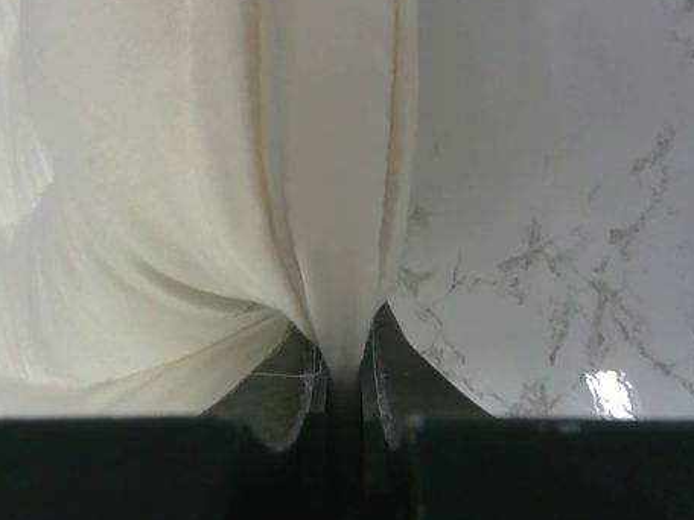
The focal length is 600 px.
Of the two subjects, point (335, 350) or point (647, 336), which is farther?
point (647, 336)

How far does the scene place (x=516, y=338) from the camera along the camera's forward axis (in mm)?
226

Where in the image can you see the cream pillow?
[177, 85]

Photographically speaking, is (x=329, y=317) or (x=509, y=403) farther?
(x=509, y=403)

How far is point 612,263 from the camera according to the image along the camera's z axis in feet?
0.645

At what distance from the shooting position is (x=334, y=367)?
3.94 inches

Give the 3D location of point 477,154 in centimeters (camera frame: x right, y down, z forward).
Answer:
(4.8, -3.9, 21.9)

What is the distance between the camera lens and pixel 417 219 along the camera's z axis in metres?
0.243

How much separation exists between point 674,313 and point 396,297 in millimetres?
109

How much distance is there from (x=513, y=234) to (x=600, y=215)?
0.106 ft

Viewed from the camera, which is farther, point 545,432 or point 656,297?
point 656,297

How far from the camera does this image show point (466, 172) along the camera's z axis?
22.3 centimetres

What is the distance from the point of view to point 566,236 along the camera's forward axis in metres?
0.204

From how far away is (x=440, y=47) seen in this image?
218 millimetres

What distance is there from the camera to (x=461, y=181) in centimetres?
22.6

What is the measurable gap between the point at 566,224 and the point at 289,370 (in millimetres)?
140

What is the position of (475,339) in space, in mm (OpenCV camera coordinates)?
(51, 32, 239)
